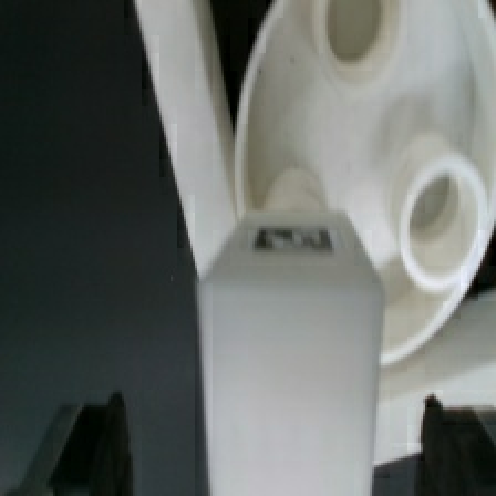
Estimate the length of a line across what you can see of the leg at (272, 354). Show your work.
Actual span ≈ 3.5 cm
Endpoints: (202, 354), (377, 354)
Span in pixels = 377 − 202 = 175 px
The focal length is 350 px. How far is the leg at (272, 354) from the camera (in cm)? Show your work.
Distance from the camera = focal length × actual span / span in pixels = 350 × 3.5 / 175 = 7.0 cm
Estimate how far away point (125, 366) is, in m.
0.20
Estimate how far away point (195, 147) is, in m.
0.14
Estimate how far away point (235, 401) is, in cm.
7.4
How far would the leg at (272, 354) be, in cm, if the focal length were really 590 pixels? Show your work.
Distance from the camera = focal length × actual span / span in pixels = 590 × 3.5 / 175 = 11.8 cm
